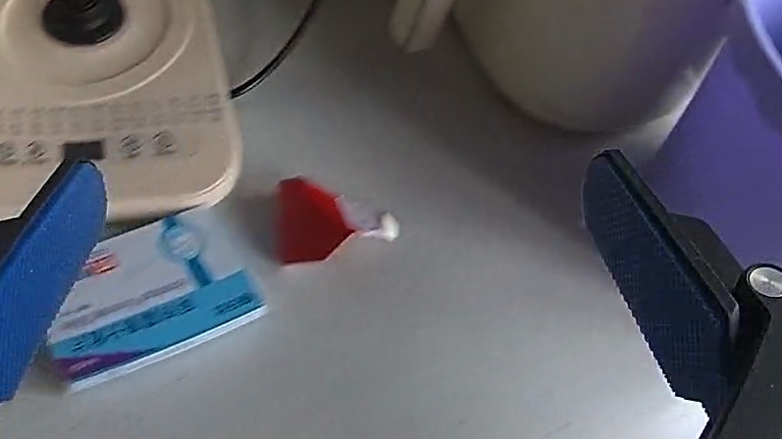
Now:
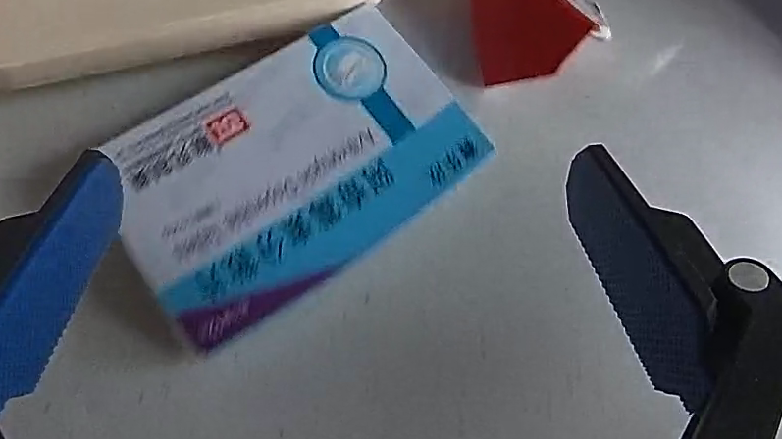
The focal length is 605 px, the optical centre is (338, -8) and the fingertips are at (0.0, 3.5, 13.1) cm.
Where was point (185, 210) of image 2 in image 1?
[73, 304]
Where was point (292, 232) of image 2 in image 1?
[129, 327]
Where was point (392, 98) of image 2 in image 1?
[202, 263]
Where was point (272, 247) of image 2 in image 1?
[116, 332]
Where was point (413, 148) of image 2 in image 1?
[209, 293]
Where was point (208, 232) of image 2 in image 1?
[83, 318]
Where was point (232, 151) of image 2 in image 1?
[104, 277]
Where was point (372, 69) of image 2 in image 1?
[195, 245]
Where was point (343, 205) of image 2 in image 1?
[160, 318]
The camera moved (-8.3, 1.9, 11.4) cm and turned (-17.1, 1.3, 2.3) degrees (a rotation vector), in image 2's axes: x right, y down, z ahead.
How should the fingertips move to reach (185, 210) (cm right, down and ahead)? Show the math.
Same point in image 1: (73, 304)
Lens distortion: too large to triangulate
Estimated depth ≈ 14.5 cm
Right of the camera ≈ -3.9 cm
Down from the camera ≈ 5.6 cm
From the fingertips = (right, down, depth) - fingertips = (-3.9, 5.6, 14.5) - (0.0, 3.5, 13.1) = (-3.9, 2.1, 1.4) cm
Would the fingertips close on that exact spot? no
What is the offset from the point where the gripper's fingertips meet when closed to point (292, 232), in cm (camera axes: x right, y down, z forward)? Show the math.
Same point in image 1: (129, 327)
Lens distortion: too large to triangulate
Estimated depth ≈ 14.7 cm
Right of the camera ≈ -1.2 cm
Down from the camera ≈ 6.2 cm
From the fingertips = (right, down, depth) - fingertips = (-1.2, 6.2, 14.7) - (0.0, 3.5, 13.1) = (-1.2, 2.7, 1.6) cm
Would the fingertips close on that exact spot? no
